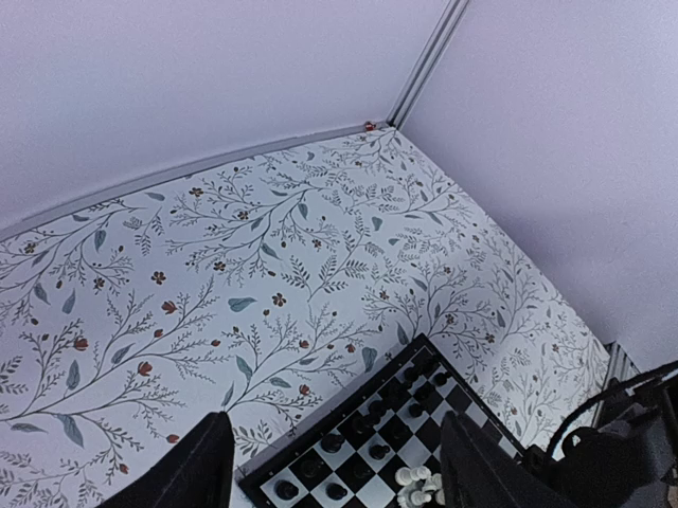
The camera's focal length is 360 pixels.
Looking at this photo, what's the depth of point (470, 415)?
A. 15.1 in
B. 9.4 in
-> A
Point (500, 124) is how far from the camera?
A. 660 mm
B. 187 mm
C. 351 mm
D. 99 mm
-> A
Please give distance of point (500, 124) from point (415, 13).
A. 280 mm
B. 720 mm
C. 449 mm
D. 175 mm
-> A
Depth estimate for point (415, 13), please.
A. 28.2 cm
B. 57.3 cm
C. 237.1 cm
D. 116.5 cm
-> B
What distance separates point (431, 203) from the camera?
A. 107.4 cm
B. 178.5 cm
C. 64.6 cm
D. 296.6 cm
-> C
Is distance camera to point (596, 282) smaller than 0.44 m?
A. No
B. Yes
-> A
